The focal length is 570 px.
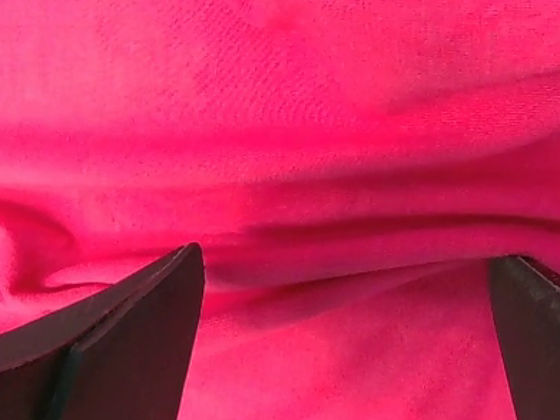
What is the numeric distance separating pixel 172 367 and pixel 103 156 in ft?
0.25

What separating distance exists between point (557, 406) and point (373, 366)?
7.6 cm

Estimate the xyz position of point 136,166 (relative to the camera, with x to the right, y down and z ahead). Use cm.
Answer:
(-4.2, -1.3, 17.2)

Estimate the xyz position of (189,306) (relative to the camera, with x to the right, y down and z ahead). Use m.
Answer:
(-0.021, 0.023, 0.139)

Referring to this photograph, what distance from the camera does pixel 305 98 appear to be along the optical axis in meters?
0.14

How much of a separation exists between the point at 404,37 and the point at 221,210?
2.87 inches

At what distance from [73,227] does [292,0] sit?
0.10 metres

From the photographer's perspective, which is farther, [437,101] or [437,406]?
[437,406]

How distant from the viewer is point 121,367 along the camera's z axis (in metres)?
0.10

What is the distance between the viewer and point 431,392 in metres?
0.17

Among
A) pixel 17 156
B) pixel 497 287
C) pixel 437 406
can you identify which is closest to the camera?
pixel 497 287

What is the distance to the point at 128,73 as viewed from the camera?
6.51 inches

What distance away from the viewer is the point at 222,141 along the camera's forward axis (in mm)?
159

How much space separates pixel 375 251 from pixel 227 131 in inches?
2.07

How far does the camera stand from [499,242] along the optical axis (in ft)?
0.46

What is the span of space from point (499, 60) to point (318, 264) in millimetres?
73

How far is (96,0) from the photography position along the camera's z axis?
0.16 m

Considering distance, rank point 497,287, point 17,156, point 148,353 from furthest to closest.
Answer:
point 17,156 > point 497,287 > point 148,353

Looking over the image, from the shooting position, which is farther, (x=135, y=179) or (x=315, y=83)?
(x=135, y=179)

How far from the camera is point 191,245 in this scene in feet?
0.48

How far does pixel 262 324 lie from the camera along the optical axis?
17.5 cm

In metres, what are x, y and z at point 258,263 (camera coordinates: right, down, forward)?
(-0.006, 0.015, 0.166)

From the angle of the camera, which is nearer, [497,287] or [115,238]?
[497,287]
